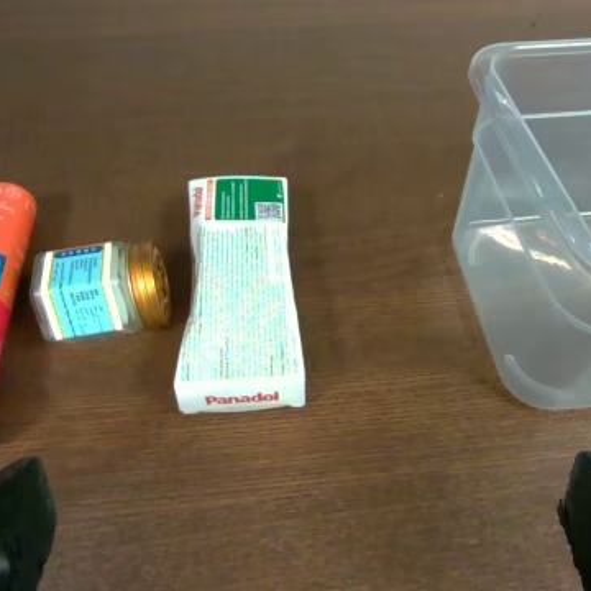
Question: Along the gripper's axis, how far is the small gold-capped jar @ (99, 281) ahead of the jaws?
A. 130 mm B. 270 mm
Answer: A.

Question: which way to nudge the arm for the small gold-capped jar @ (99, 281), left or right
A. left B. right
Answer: A.

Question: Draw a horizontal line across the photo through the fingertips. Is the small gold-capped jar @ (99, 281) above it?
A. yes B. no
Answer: A.

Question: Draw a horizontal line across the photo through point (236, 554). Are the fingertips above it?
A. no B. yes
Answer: B.

